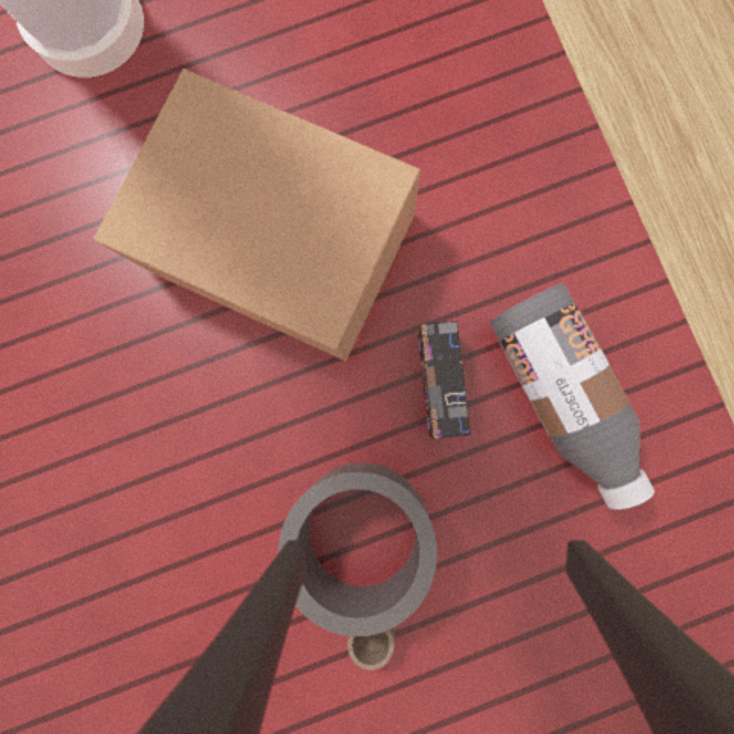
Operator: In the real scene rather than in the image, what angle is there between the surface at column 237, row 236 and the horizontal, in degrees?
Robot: 0°
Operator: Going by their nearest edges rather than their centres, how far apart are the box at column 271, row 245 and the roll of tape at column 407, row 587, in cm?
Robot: 7.5 cm
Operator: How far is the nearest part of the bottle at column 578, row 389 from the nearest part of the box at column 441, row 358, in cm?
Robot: 2.3 cm
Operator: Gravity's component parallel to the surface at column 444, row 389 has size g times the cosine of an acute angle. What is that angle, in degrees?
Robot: 90°
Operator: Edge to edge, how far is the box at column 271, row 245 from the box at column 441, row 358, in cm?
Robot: 3.9 cm
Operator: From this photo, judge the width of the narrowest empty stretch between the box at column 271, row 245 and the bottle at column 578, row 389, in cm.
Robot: 8.2 cm
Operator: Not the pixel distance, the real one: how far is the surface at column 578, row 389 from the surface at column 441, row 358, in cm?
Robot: 8.7 cm
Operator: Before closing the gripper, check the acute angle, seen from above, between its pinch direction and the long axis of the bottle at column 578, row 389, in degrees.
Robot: 64°
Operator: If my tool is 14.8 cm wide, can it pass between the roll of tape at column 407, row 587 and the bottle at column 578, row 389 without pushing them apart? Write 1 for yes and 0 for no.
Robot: 0
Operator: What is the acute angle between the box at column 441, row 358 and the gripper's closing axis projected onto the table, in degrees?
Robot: 84°
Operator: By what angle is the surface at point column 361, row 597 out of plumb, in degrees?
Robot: 0°
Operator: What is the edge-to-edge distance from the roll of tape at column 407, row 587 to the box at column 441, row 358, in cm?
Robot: 3.5 cm
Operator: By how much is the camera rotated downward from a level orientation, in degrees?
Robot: 84°
